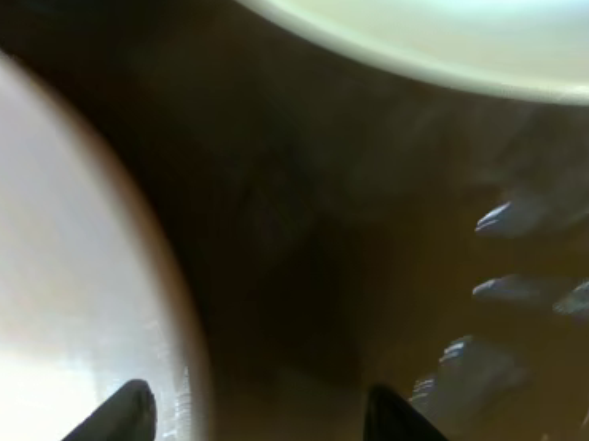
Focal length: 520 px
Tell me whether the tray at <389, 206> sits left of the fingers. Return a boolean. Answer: False
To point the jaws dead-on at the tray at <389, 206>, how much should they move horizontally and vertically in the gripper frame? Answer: Right: 2.6cm and up: 3.2cm
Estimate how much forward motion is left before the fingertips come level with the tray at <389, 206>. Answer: About 1.9cm
